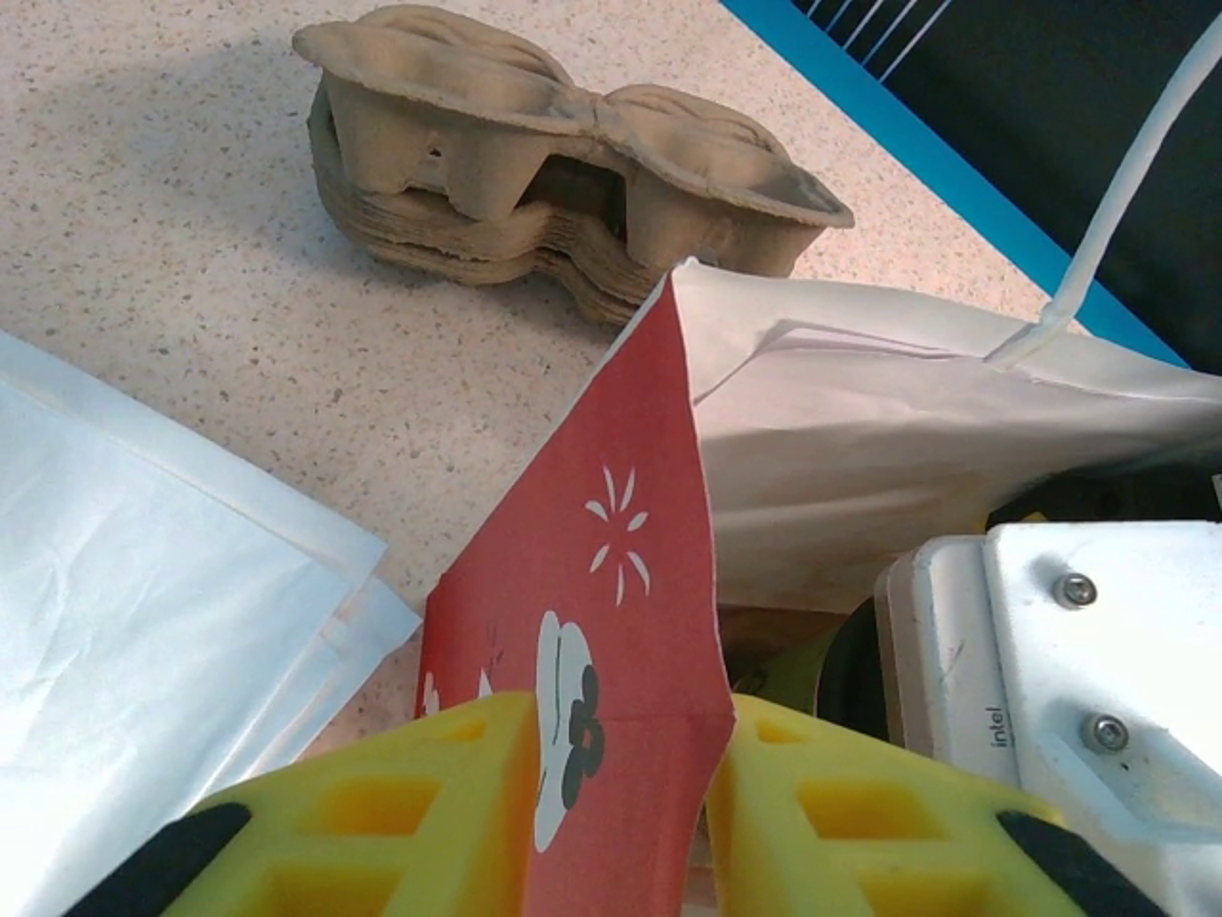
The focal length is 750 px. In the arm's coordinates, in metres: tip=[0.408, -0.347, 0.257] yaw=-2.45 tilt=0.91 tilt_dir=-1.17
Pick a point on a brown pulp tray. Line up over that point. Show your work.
Brown pulp tray: pixel (472, 167)
Where the gripper would land: (620, 730)
Error right in the image ≈ -0.014 m
Error up in the image ≈ 0.191 m
Image right, in the arm's axes = (cos(yaw), sin(yaw)) = (cos(-2.45), sin(-2.45)) = (-0.770, -0.638)
Image up, in the arm's axes = (-sin(yaw), cos(yaw)) = (0.638, -0.770)
Move = error right × image right + error up × image up = -0.014 × (-0.770, -0.638) + 0.191 × (0.638, -0.770) = (0.133, -0.138) m
New position = tip + move = (0.408, -0.347) + (0.133, -0.138) = (0.541, -0.485) m
Length of the move = √(0.133² + (-0.138)²) = 0.192 m
Lined up before moving (within 0.02 m)? 0.192 ≥ 0.02, so no
